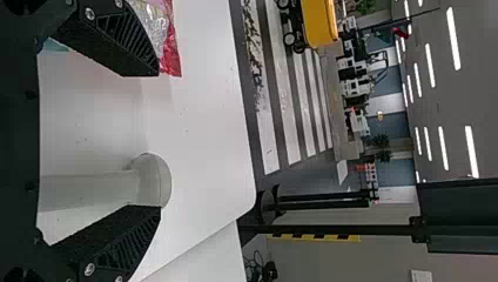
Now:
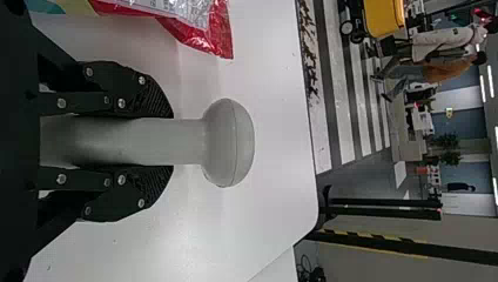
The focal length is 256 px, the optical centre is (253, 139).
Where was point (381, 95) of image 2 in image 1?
[322, 101]
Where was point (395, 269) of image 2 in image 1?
[335, 254]
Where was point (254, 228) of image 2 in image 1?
[202, 204]
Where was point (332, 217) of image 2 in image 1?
[281, 214]
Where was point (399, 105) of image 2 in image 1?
[339, 109]
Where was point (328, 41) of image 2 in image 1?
[272, 50]
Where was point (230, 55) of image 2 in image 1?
[179, 74]
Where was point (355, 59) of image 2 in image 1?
[298, 67]
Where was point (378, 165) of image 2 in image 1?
[322, 164]
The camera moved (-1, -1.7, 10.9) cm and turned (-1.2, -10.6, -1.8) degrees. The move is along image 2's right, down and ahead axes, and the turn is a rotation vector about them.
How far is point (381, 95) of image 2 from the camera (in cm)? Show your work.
Match in image 1: (322, 101)
Lens distortion: small
With the camera's turn undone = (322, 101) rotated by (1.2, 10.6, 1.8) degrees = (378, 96)
Disparity in x = 378 - 381 = -3 px, too small to triangulate
Depth by eye ~ 516.5 cm
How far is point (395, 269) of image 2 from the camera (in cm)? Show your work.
Match in image 1: (335, 254)
Lens distortion: small
With the camera's turn undone = (335, 254) rotated by (1.2, 10.6, 1.8) degrees = (386, 260)
Disparity in x = 386 - 395 = -9 px, too small to triangulate
Depth by eye ~ 180.8 cm
